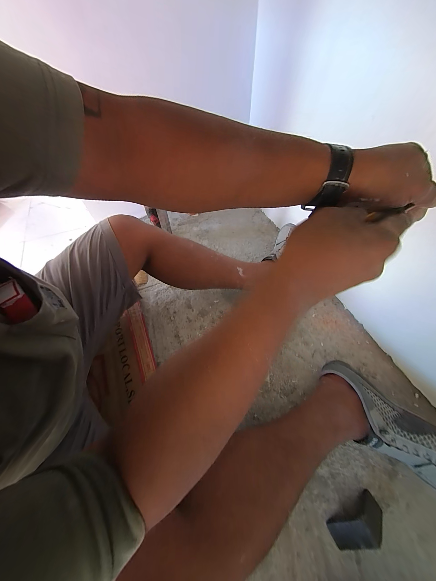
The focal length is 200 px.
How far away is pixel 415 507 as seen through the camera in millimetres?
341

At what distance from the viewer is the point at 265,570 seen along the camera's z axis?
31.5 cm

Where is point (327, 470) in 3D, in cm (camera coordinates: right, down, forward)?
(20.9, 34.4, 37.3)

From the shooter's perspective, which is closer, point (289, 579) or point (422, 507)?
point (289, 579)

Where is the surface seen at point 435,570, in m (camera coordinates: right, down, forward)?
(0.337, 0.434, 0.302)

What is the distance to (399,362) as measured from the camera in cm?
45.7

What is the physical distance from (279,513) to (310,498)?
0.431 ft

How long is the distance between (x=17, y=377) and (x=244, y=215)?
769mm

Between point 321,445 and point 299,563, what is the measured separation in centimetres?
19.1

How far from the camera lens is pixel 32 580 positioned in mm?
104

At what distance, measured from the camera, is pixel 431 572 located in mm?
302

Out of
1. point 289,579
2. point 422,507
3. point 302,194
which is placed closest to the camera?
point 302,194

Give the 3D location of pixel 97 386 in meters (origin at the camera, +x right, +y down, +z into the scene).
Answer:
(-0.282, 0.225, 0.456)

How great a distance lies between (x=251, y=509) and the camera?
0.859 ft

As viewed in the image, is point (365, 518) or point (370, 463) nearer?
point (365, 518)

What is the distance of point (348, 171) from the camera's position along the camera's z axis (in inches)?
7.39

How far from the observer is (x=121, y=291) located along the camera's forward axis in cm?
44.5

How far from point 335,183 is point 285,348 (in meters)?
0.405

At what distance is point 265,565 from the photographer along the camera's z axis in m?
0.319

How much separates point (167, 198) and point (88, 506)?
10.20 inches

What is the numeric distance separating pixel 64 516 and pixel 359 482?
0.479 metres

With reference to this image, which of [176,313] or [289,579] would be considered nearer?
[289,579]

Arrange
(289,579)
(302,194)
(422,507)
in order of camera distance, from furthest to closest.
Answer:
1. (422,507)
2. (289,579)
3. (302,194)
